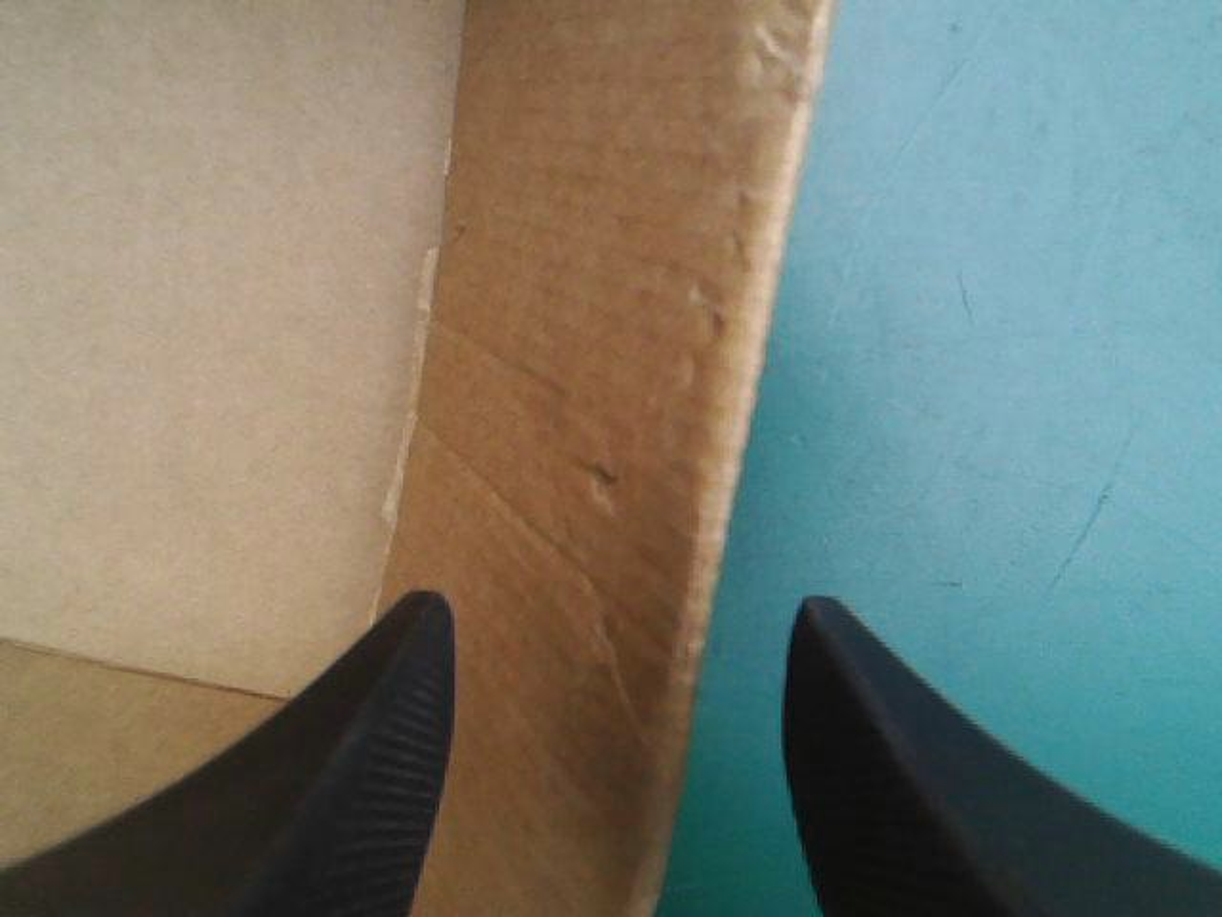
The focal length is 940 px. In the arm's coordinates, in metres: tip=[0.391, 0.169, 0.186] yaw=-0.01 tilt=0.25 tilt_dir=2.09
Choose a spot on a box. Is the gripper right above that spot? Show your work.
Box: at (350, 348)
Going straight down, the gripper lands at: (619, 662)
Gap right in the picture: about -0.071 m
Gap up in the picture: about 0.032 m
Picture right, in the arm's axes = (cos(yaw), sin(yaw)) = (cos(-0.01), sin(-0.01)) = (1.000, -0.010)
Picture up, in the arm's axes = (-sin(yaw), cos(yaw)) = (0.010, 1.000)
Move = gap right * picture right + gap up * picture up = -0.071 * (1.000, -0.010) + 0.032 * (0.010, 1.000) = (-0.071, 0.033) m
New position = tip + move = (0.391, 0.169) + (-0.071, 0.033) = (0.320, 0.202) m
Distance to move = sqrt((-0.071)^2 + 0.033^2) = 0.078 m
Lined up (within 0.02 m)? 0.078 >= 0.02, so no
